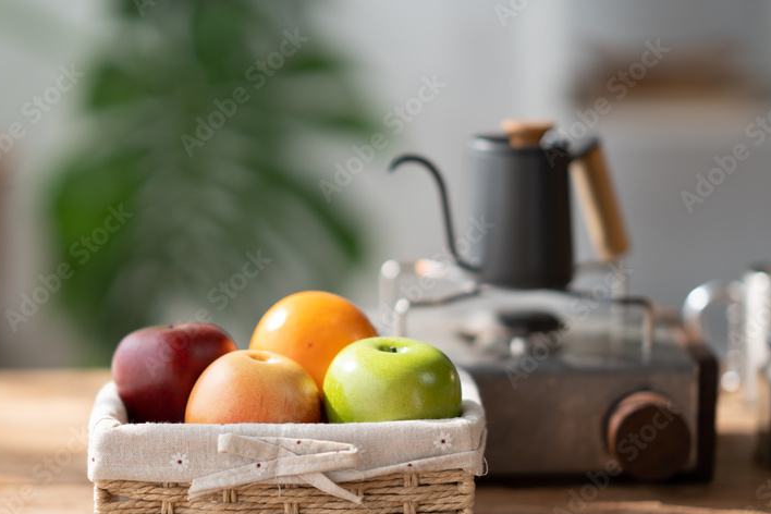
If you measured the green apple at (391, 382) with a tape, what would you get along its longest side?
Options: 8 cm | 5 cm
8 cm
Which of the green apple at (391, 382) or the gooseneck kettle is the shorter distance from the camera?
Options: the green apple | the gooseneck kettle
the green apple
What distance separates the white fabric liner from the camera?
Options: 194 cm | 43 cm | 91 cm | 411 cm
91 cm
